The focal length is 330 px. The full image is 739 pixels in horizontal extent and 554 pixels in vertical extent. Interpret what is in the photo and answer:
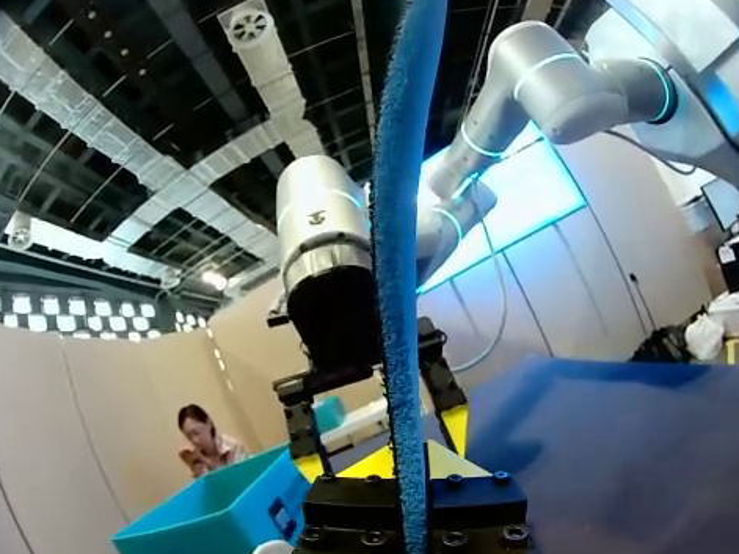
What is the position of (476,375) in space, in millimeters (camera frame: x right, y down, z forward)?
(695, 646, 2030)

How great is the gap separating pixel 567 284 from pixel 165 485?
3044mm

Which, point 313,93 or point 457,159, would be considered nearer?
point 457,159

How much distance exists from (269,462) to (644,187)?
293.0cm

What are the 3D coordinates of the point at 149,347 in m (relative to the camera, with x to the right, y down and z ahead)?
(-1.717, 0.474, 2.114)

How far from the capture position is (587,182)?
204.4 cm

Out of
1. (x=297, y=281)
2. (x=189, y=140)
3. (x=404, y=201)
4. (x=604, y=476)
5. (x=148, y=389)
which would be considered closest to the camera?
(x=404, y=201)

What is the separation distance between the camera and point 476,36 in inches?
169.48

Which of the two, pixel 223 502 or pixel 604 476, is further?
pixel 223 502

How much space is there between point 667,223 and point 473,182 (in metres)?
2.411

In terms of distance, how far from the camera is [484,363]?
2030 mm

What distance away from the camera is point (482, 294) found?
2.096 m

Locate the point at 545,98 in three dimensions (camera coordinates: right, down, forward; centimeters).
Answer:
(21.1, -23.7, 33.6)

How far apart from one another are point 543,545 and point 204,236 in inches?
294.84

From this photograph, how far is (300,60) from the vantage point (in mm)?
4022

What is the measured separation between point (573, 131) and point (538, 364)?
67.6cm

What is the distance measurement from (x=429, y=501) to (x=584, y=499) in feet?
0.970

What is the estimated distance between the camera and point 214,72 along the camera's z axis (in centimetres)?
356.8

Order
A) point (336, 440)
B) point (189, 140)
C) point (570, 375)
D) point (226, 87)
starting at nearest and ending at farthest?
point (570, 375), point (336, 440), point (226, 87), point (189, 140)

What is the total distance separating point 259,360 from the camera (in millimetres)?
2471

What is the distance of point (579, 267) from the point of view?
6.497ft

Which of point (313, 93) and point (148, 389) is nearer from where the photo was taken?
point (148, 389)

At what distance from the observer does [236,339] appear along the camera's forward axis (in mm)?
2556
